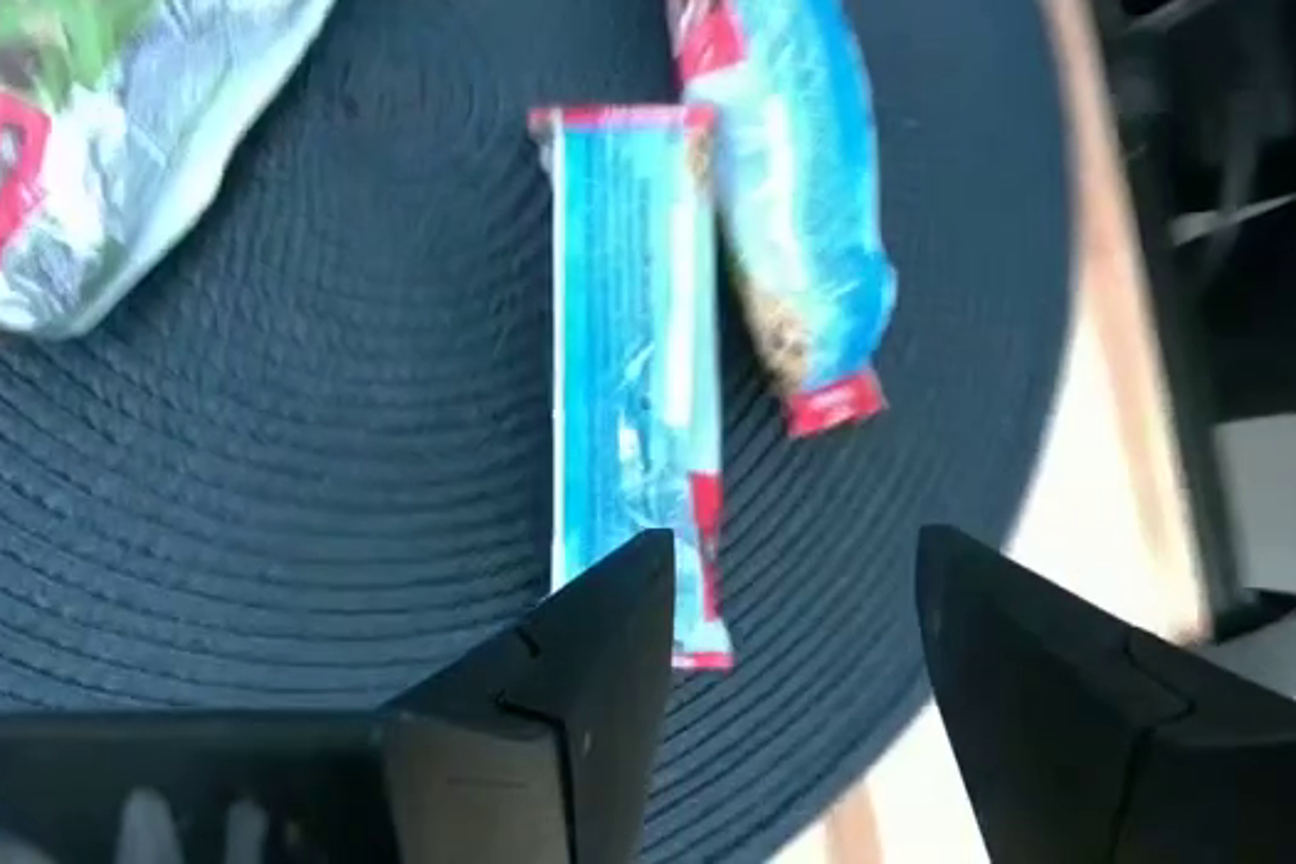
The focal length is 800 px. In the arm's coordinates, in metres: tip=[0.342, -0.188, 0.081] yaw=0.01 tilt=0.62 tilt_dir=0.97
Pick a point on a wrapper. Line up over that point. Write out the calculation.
Wrapper: pixel (638, 440)
Spot straight below the gripper: (638, 559)
Offset right in the image ≈ -0.008 m
Offset up in the image ≈ 0.024 m
Image right, in the arm's axes = (cos(yaw), sin(yaw)) = (cos(0.01), sin(0.01)) = (1.000, 0.010)
Image up, in the arm's axes = (-sin(yaw), cos(yaw)) = (-0.010, 1.000)
Move = offset right × image right + offset up × image up = -0.008 × (1.000, 0.010) + 0.024 × (-0.010, 1.000) = (-0.008, 0.024) m
Target = tip + move = (0.342, -0.188) + (-0.008, 0.024) = (0.334, -0.164) m
Length of the move = √((-0.008)² + 0.024²) = 0.025 m
Lined up before the move (within 0.02 m)? 0.025 ≥ 0.02, so no
